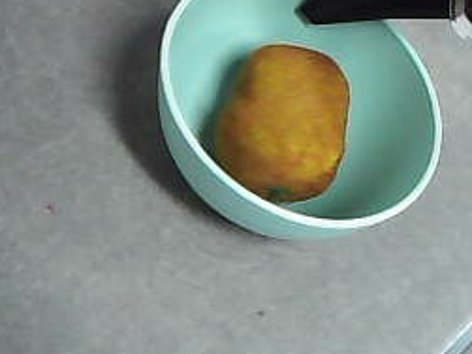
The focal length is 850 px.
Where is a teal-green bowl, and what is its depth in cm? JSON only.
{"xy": [239, 12], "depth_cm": 37.4}
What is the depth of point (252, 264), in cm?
35.8
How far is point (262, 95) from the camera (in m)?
0.340
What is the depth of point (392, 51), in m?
0.378
